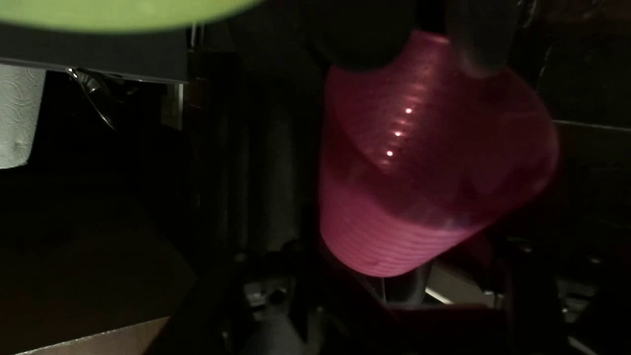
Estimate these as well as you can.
(1) Between point [429, 272] and point [107, 338], which is nearer the lens? Reply in plain English.
Solution: When point [107, 338] and point [429, 272] are compared by distance to the camera, the closer is point [429, 272].
(2) For point [37, 288] and point [483, 263], which is farther from the camera? Reply in plain English.
Solution: Of point [37, 288] and point [483, 263], the more distant from the viewpoint is point [37, 288].
(3) Tell me the distance from the viewpoint to point [577, 180]. Reply in plain English.
Solution: The estimated depth of point [577, 180] from the camera is 20.5 centimetres.
(4) depth from camera for point [297, 228]
Reply in plain English.
Solution: Judging by eye, point [297, 228] is 28.4 centimetres from the camera.
